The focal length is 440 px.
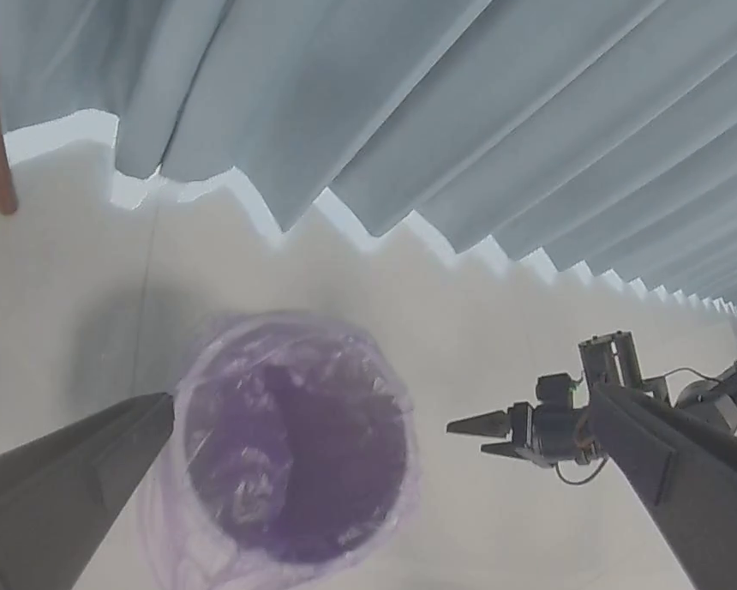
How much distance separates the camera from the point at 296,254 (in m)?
0.739

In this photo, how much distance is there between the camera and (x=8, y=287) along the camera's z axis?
0.467m

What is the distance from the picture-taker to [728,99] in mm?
573

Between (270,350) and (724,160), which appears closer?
(270,350)

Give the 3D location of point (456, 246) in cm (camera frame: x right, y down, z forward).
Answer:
(18.3, -9.7, 91.4)

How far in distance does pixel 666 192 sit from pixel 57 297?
1.125 m

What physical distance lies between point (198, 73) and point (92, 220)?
0.898ft

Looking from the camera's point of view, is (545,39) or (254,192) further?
(254,192)

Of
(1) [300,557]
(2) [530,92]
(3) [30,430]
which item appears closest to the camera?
(1) [300,557]

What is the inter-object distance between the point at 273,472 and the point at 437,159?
48.2cm

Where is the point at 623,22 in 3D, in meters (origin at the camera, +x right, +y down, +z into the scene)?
(0.303, -0.299, 0.404)

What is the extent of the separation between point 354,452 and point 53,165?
21.78 inches

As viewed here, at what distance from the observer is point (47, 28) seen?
1.194 ft

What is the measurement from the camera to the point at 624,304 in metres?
1.337

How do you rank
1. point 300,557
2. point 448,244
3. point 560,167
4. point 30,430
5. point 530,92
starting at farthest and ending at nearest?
point 448,244, point 560,167, point 530,92, point 30,430, point 300,557

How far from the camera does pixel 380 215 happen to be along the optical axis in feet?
2.534

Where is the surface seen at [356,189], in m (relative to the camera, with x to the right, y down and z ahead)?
(-0.022, -0.182, 0.762)

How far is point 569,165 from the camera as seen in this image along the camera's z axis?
68.4 cm

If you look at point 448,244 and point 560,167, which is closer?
point 560,167

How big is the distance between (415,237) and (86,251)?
23.99 inches

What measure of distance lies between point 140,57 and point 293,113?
217 millimetres

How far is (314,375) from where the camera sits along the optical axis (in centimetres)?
44.4

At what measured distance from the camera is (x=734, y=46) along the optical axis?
1.448ft
